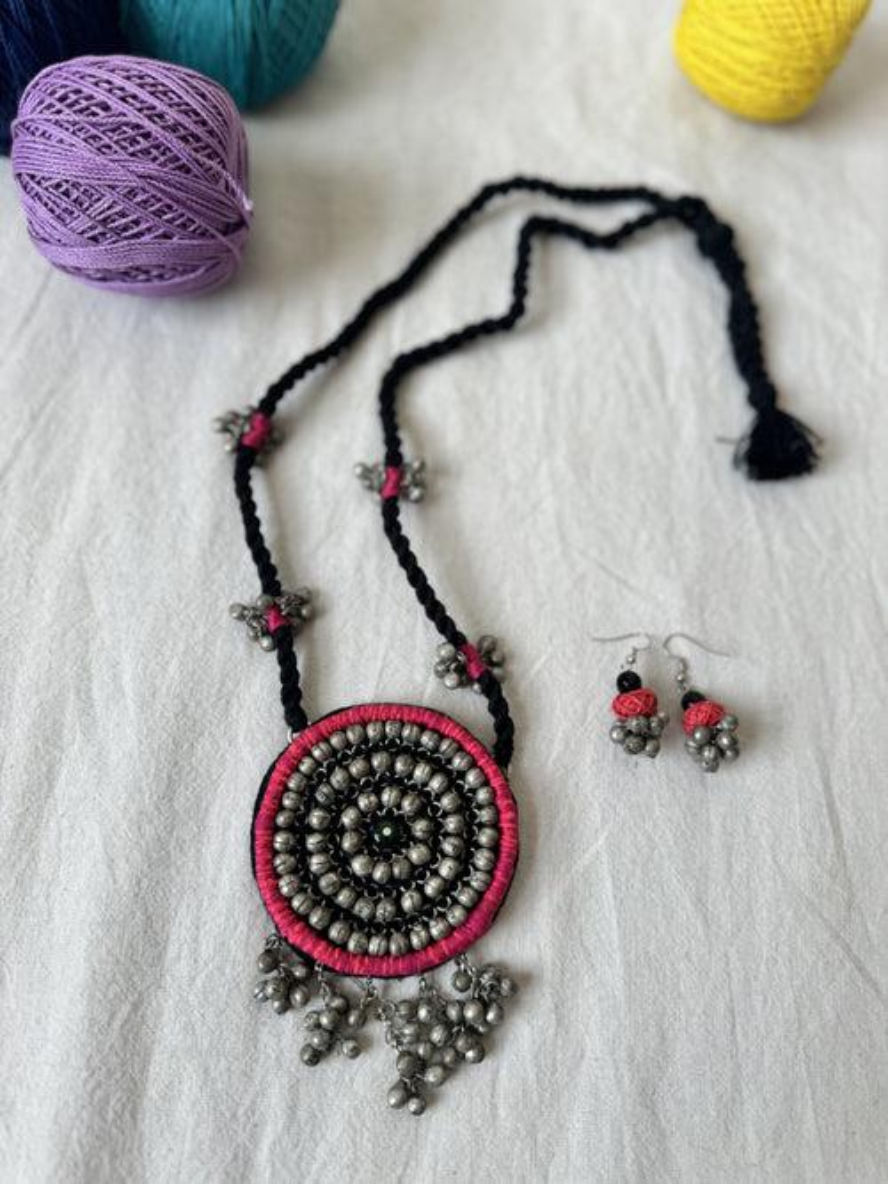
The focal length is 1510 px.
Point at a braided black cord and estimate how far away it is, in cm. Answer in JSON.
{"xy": [752, 453], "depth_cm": 48.7}
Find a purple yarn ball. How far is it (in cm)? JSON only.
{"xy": [134, 174], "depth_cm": 44.4}
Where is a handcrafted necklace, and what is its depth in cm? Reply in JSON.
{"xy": [416, 774], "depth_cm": 42.9}
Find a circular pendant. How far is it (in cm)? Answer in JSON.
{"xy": [384, 842], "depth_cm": 42.2}
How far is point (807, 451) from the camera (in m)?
0.492
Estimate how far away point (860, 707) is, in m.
0.459
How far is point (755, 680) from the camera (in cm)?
45.9
